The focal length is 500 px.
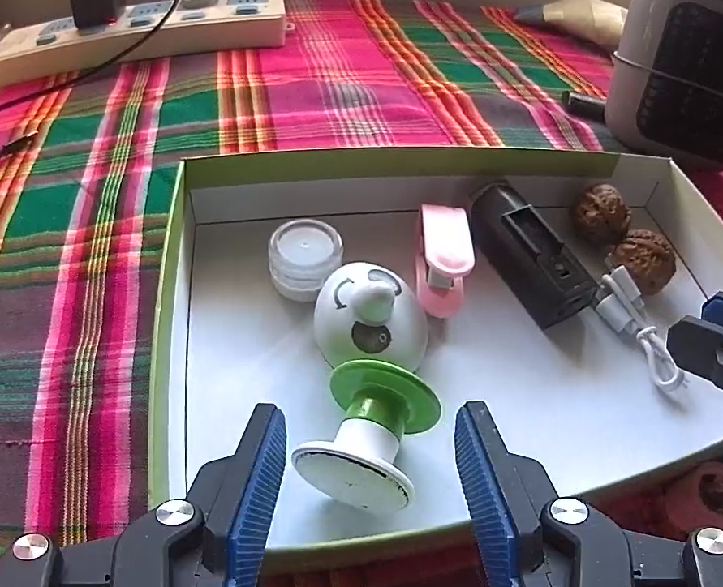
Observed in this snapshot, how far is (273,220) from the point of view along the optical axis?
0.210 m

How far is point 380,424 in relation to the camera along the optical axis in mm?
120

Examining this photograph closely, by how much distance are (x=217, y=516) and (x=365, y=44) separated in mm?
363

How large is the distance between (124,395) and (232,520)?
0.317 feet

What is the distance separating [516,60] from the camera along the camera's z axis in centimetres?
37.1

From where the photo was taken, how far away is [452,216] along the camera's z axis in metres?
0.190

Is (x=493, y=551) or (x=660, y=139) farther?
(x=660, y=139)

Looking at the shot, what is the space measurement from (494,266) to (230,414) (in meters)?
0.120

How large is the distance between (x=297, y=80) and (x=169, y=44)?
4.54 inches

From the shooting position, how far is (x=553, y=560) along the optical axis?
0.070 meters

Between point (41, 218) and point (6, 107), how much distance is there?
0.160 meters

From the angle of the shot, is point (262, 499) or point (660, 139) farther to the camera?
point (660, 139)

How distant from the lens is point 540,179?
22.0 centimetres

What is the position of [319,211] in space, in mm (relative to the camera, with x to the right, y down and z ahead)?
(-18, -35, 211)

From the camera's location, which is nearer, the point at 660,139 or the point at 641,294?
the point at 641,294

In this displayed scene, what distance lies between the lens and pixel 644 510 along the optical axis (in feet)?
0.461

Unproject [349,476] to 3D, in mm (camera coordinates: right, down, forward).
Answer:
(-3, 43, 113)

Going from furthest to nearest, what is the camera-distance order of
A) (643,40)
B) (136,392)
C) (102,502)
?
(643,40) → (136,392) → (102,502)

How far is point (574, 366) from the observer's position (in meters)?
0.176

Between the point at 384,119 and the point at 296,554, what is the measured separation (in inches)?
9.46

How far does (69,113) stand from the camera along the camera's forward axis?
270 mm

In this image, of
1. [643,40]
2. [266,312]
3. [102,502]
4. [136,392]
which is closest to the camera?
[102,502]

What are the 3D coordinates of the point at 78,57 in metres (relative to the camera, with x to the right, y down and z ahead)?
(-0.215, -0.178, 0.305)
